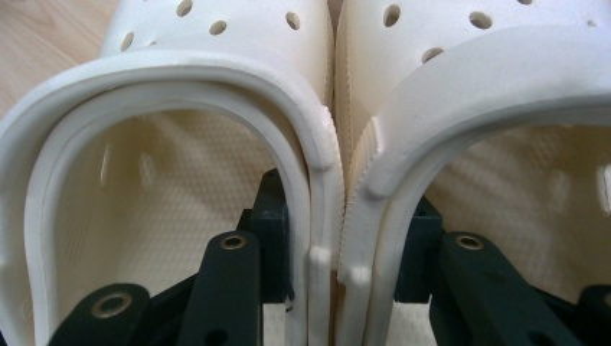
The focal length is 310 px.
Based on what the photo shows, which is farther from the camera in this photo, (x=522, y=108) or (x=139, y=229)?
(x=139, y=229)

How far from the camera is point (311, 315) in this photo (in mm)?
84

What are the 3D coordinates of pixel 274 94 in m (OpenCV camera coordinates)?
(-0.007, -0.017, 0.070)

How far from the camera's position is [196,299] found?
55 millimetres

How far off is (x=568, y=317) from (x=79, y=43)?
314 millimetres

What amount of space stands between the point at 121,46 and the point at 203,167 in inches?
3.39

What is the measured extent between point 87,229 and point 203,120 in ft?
0.284

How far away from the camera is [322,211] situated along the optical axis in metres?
0.078

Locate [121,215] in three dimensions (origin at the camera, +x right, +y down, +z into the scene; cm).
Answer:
(-8.2, 1.9, 14.0)

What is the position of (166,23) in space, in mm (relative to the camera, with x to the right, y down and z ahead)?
(-42, -45, 94)

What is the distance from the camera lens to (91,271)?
109mm

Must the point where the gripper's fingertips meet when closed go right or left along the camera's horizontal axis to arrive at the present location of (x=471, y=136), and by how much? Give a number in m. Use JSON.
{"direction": "right", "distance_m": 0.025}

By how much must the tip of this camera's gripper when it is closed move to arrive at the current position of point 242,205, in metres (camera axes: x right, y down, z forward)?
(-0.043, 0.011, 0.060)

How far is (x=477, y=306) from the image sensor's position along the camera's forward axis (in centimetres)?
5.4

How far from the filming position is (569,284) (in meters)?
0.143

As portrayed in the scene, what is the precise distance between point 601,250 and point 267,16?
6.34 inches

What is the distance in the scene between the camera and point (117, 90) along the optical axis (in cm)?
7.2

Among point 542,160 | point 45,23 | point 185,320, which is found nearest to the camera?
point 185,320

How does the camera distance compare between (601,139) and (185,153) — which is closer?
(601,139)

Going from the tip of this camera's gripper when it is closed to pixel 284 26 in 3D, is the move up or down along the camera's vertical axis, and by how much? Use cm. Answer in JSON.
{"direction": "up", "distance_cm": 5.2}

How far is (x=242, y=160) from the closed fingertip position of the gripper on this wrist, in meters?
0.078

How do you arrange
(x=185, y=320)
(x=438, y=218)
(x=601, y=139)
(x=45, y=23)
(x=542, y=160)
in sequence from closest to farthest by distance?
(x=185, y=320), (x=438, y=218), (x=601, y=139), (x=542, y=160), (x=45, y=23)

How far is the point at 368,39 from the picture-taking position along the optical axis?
102mm

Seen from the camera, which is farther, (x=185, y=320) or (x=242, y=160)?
(x=242, y=160)

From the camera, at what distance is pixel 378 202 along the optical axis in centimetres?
7.0
